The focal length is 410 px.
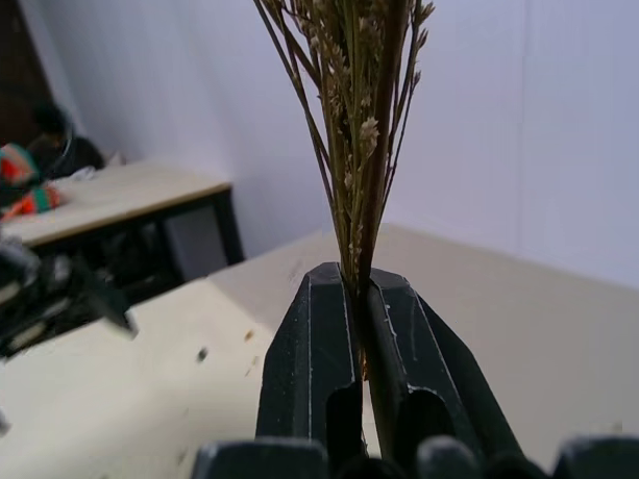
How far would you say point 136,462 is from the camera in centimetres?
38.2

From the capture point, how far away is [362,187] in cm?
7.7

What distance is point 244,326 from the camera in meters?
0.59

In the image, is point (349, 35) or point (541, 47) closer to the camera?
point (349, 35)

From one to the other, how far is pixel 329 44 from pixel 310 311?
0.05 m

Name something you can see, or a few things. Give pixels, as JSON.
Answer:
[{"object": "seated person", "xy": [57, 141]}, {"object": "dark-legged table", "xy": [114, 198]}]

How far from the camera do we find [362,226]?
0.08 m

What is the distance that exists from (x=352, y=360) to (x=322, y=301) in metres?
0.01

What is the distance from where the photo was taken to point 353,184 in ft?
0.26

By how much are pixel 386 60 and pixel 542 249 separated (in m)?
0.64

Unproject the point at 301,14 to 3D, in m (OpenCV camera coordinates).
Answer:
(-0.003, -0.044, 0.080)

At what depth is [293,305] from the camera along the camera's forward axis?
0.249ft

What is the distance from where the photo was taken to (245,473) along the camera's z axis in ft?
0.14

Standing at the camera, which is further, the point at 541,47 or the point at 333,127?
the point at 541,47

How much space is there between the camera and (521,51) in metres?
0.55

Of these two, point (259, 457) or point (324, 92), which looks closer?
point (259, 457)

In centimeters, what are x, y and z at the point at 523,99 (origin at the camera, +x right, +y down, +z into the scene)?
(28.2, -19.4, 56.5)
